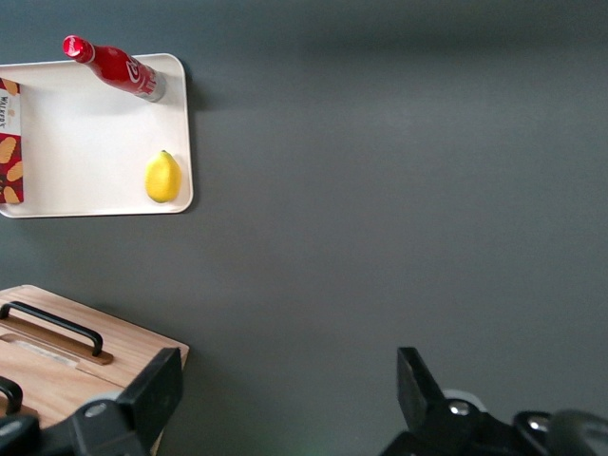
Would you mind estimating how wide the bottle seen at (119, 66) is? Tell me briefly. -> I'd say 5.1 cm.
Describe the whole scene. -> A pale tray at the upper left of a dark grey surface holds a red bottle, a yellow fruit and part of a patterned red box. A wooden object with black handles sits at the lower left, and black gripper parts reach in along the bottom edge. Most of the right side of the surface is empty.
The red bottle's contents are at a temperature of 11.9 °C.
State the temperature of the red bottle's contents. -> The red bottle's contents are at 11.9 °C.
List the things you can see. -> I can see a pale tray, a red bottle, a yellow fruit, a partly visible red box, a wooden object with black handles, and black gripper parts.
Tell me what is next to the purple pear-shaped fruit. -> The pear-shaped fruit is yellow, not purple, and a red bottle lies above it on the same tray.
